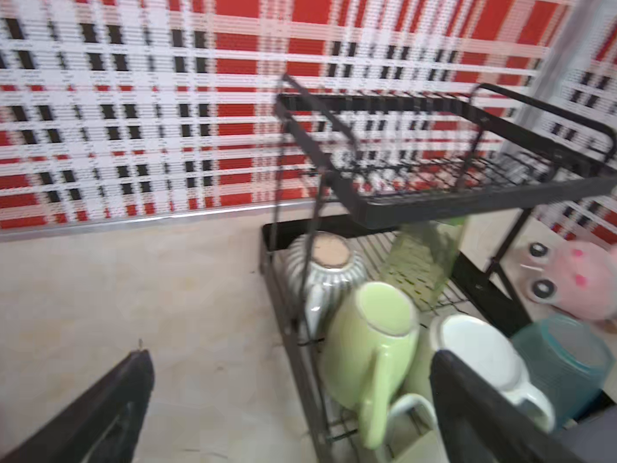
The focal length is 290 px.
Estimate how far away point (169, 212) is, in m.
0.581
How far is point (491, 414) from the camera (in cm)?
6.7
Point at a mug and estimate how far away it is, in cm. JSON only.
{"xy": [372, 333], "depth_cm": 24.9}
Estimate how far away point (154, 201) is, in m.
0.559
